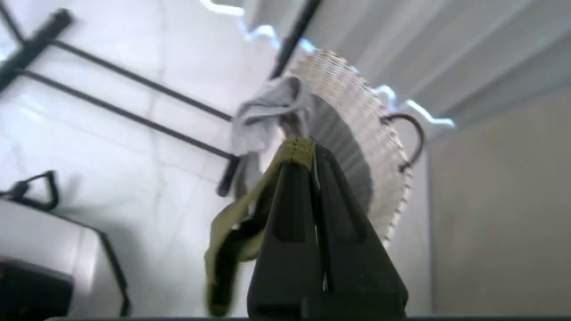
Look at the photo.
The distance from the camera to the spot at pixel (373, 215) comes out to 71 centimetres.
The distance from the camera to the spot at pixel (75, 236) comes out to 56 centimetres.
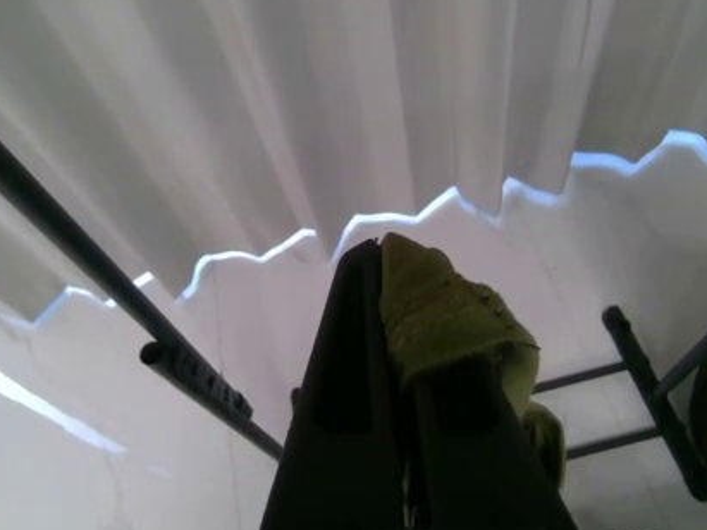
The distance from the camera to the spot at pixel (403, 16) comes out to 96 centimetres.
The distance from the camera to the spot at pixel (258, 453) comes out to 120 centimetres.
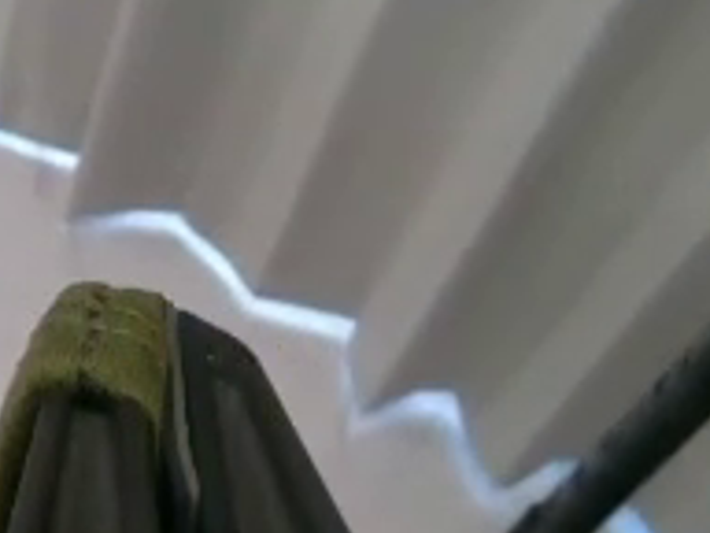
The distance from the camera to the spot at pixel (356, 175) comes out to 137 centimetres.
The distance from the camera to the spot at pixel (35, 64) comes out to 146 centimetres.
